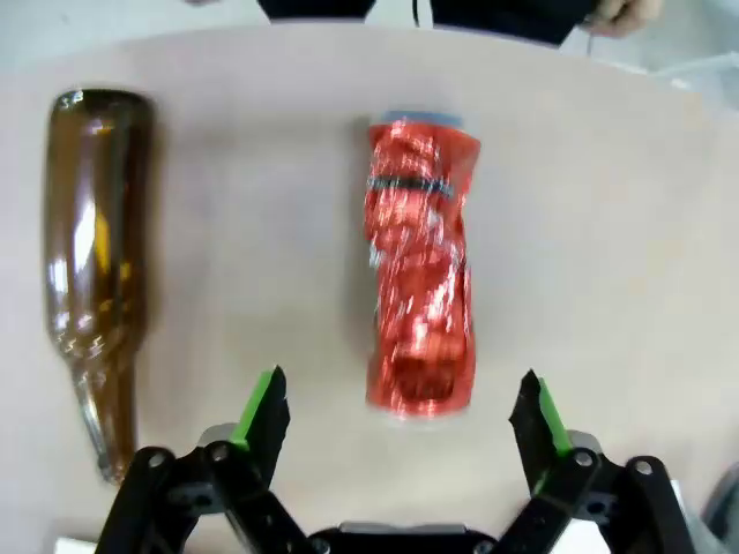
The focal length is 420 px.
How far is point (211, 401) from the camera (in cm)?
21.2
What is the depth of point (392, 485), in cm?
23.4
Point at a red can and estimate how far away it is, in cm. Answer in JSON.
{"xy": [418, 266], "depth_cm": 17.1}
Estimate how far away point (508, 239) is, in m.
0.215
